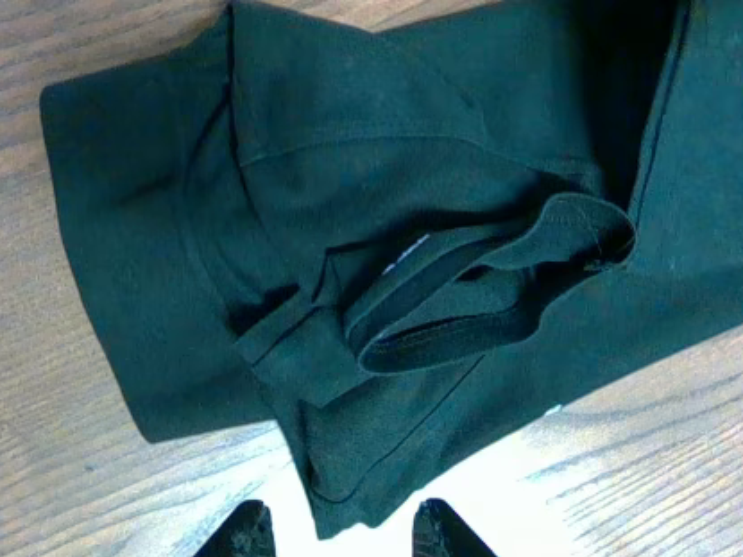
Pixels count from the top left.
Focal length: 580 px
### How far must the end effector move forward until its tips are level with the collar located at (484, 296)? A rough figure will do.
Approx. 7in.

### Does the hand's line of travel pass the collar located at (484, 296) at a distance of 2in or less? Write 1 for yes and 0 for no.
0

